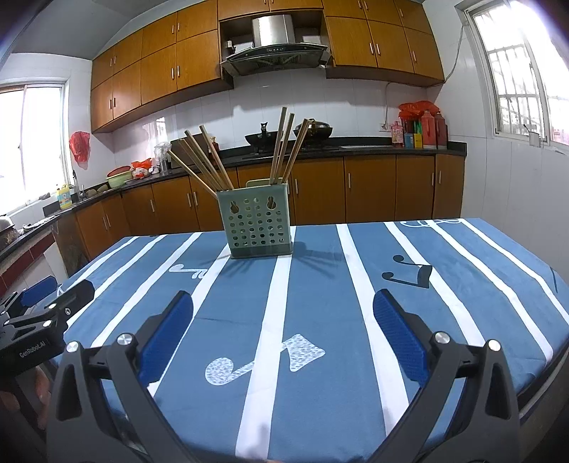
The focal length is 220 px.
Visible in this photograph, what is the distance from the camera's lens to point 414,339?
0.066 m

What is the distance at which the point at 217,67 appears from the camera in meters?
1.328

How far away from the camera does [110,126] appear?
1.592m

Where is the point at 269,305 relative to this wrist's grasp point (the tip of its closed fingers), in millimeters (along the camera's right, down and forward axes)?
(-22, 68, 171)

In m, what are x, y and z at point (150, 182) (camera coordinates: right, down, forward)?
(-1.082, -0.404, 1.510)

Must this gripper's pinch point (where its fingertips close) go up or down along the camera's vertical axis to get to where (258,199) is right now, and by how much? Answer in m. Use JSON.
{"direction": "up", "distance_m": 0.096}

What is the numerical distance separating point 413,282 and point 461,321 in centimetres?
10.9

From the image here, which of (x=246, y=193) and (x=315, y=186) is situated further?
(x=315, y=186)

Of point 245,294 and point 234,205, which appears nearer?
point 245,294

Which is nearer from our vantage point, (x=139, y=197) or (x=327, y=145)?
(x=139, y=197)

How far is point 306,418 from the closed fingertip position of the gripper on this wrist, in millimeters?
133

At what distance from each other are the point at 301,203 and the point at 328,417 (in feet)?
4.818

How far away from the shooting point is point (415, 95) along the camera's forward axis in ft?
5.370

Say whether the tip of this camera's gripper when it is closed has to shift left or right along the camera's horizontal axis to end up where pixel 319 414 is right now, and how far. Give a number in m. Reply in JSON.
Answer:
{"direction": "right", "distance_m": 0.031}

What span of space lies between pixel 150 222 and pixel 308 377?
74.17 inches

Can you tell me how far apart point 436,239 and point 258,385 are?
18.45 inches

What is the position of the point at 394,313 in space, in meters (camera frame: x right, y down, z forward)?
(0.051, 0.037, 0.086)

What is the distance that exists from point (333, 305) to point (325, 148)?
1534 millimetres

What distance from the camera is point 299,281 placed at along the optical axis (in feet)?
1.142

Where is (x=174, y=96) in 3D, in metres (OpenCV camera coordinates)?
(-0.984, -1.218, 1.502)

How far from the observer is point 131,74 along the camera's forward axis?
1.284 metres

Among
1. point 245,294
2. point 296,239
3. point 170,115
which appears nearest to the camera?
point 245,294

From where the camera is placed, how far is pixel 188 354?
0.218 m

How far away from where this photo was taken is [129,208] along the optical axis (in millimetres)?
1593

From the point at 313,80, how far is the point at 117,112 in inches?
76.35

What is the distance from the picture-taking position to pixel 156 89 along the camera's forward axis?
138.0 centimetres

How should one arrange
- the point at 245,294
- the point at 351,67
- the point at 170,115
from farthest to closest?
the point at 170,115
the point at 351,67
the point at 245,294
